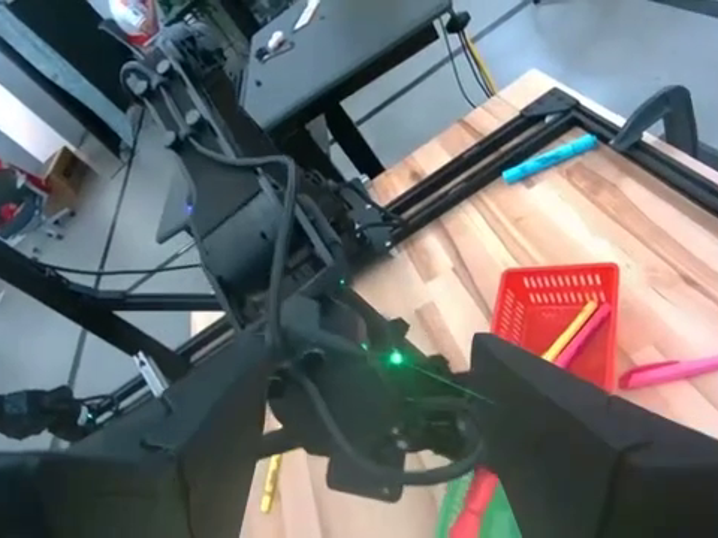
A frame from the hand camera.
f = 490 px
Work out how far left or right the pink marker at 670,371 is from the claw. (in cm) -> 29.8 cm to the right
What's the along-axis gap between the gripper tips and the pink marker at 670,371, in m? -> approximately 0.275 m
